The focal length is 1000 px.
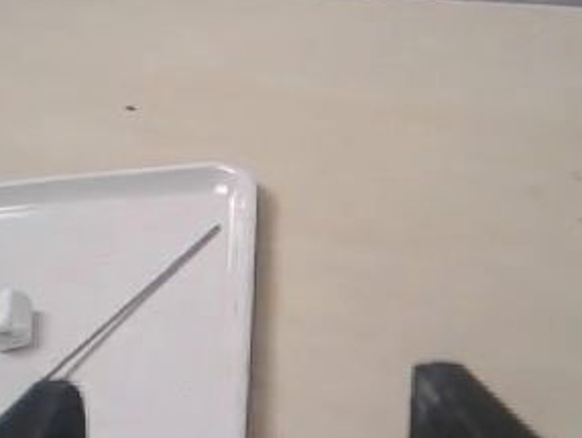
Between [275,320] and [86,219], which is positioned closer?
[275,320]

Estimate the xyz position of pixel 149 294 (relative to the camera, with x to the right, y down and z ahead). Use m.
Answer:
(-0.069, 0.037, 0.487)

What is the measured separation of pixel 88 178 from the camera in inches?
22.07

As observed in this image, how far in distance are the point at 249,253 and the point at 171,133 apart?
148mm

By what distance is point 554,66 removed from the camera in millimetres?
632

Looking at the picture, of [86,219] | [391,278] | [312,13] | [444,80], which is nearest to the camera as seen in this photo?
[391,278]

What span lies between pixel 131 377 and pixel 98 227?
0.12 m

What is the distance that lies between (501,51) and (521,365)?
0.949ft

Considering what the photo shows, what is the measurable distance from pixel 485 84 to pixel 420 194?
0.12 meters

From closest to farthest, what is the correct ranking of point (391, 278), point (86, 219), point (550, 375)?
point (550, 375)
point (391, 278)
point (86, 219)

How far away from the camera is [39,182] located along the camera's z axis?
0.56m

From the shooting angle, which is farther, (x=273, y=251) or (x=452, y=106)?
(x=452, y=106)

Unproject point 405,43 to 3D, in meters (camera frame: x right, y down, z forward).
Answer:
(0.078, -0.119, 0.681)

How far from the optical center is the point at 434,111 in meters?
0.60

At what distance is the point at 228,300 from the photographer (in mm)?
476

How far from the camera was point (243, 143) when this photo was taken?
0.60m

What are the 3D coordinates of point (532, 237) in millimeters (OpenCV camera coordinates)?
(116, 9, 495)

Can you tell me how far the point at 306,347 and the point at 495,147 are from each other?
18.4 centimetres

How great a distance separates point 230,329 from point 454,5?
14.33 inches

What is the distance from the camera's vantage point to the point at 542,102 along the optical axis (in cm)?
59.9

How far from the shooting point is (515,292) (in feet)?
1.52

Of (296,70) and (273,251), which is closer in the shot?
(273,251)

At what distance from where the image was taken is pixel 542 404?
1.342ft
